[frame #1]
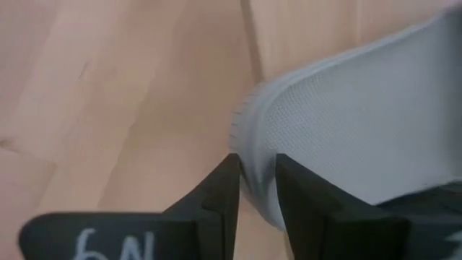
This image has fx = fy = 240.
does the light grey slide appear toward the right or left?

right

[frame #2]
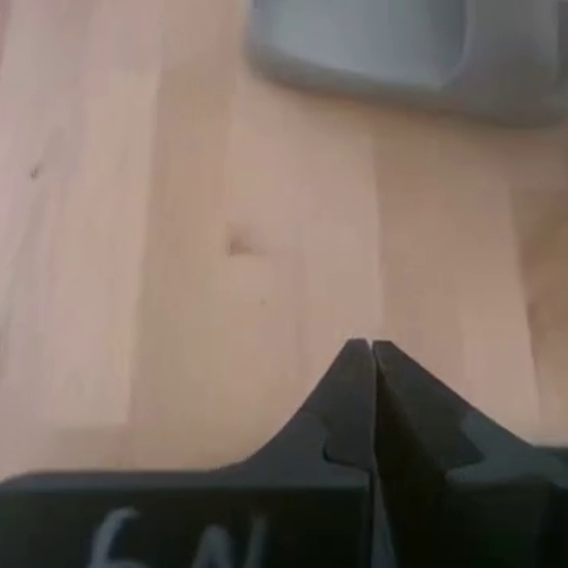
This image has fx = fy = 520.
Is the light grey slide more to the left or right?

right

